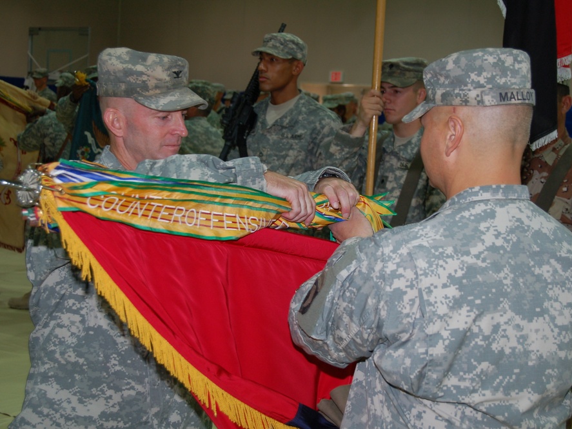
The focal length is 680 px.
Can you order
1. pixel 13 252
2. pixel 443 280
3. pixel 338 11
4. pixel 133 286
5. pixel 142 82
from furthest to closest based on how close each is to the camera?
1. pixel 338 11
2. pixel 13 252
3. pixel 142 82
4. pixel 133 286
5. pixel 443 280

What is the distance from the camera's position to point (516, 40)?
245 cm

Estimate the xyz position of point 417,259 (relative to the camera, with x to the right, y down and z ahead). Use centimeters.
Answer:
(23, 8, 117)

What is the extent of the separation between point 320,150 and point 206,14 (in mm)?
10068

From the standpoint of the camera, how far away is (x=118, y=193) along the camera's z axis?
4.89 ft

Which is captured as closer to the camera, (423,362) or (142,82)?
(423,362)

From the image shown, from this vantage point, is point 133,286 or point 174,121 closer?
point 133,286

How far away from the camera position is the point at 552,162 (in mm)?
2761

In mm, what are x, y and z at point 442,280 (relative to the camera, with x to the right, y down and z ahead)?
(268, 114, 1167)

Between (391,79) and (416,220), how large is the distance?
0.77m

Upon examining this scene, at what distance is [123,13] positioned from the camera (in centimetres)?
1407

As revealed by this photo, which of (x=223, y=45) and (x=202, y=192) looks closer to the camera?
(x=202, y=192)

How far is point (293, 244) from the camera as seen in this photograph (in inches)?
67.2

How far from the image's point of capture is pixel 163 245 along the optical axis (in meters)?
1.59

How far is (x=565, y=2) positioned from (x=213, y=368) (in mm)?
1955

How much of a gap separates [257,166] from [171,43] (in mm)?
12488

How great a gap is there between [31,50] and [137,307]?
1386 centimetres

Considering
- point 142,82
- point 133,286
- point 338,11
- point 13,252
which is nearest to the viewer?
point 133,286

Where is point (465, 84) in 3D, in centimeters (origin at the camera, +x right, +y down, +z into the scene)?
(34, -25, 128)

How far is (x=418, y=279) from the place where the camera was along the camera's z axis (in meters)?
1.17

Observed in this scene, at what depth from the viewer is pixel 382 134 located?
3736mm

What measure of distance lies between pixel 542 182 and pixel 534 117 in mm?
472

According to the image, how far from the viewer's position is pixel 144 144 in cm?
181
